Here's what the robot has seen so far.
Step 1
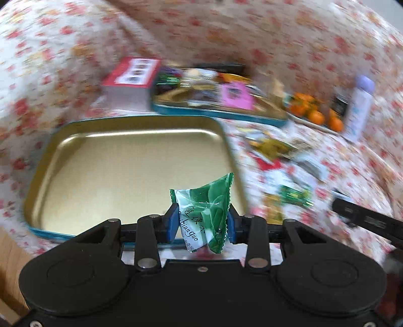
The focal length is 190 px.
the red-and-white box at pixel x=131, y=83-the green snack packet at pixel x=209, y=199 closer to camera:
green snack packet
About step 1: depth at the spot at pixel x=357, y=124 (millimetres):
378
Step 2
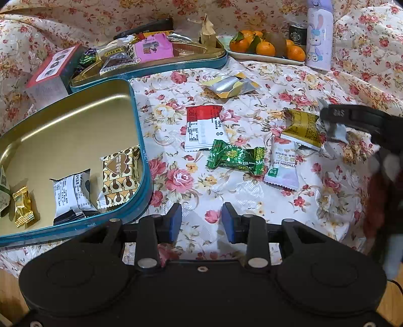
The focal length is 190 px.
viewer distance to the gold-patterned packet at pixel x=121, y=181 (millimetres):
162
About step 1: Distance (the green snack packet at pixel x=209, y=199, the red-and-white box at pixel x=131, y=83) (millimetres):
300
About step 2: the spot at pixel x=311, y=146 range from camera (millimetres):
197
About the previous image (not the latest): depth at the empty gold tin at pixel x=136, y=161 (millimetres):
282
